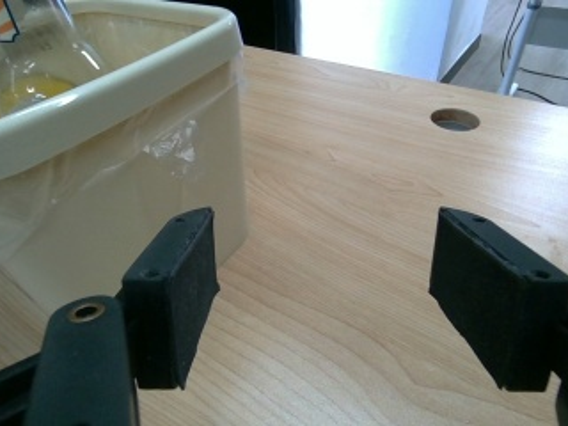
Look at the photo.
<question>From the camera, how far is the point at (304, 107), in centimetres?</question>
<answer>43.8</answer>
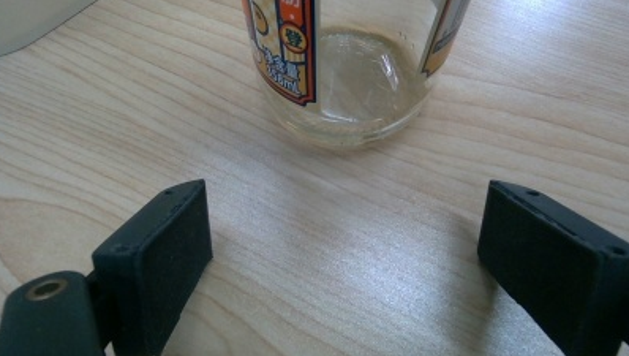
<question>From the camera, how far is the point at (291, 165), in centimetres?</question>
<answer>11.5</answer>
